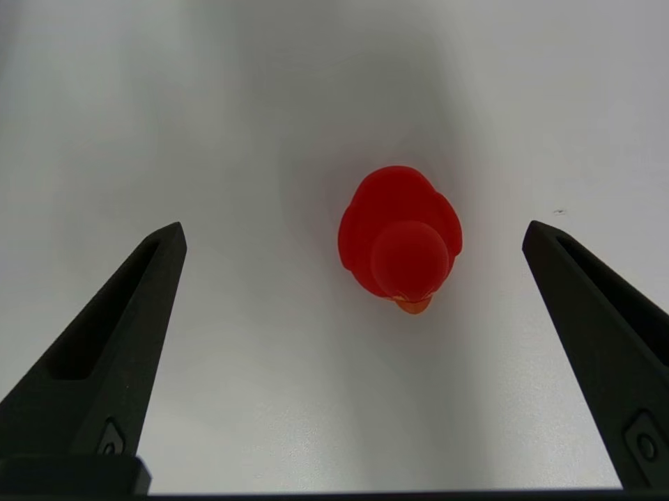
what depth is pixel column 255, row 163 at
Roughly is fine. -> 19 cm
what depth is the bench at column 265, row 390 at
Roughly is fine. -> 19 cm
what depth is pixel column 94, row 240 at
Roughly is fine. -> 19 cm
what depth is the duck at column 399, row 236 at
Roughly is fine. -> 16 cm
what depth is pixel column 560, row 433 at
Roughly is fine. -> 19 cm
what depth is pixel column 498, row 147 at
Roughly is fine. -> 19 cm
